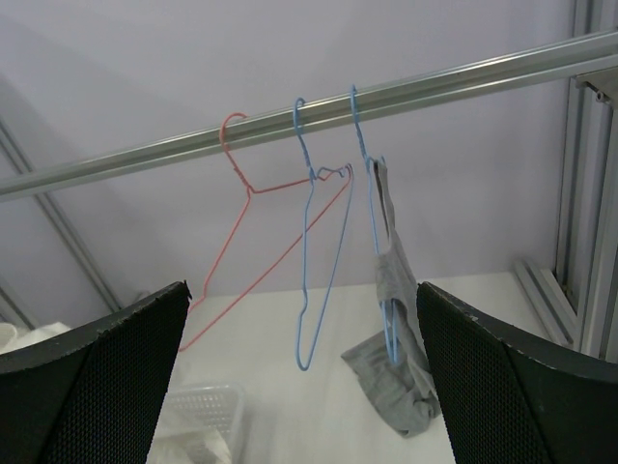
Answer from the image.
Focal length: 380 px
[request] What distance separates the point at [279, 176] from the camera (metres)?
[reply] ~0.831 m
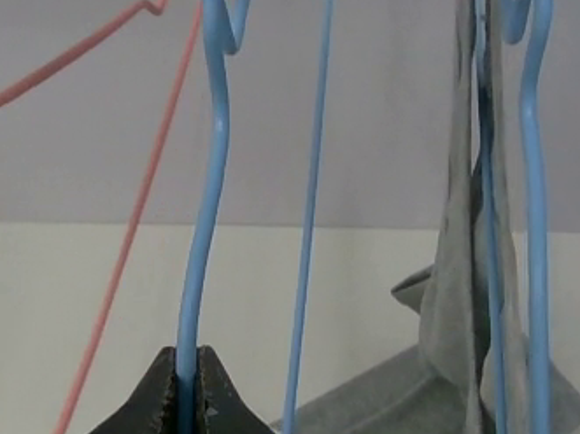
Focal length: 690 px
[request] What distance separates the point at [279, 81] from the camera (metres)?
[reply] ~0.567 m
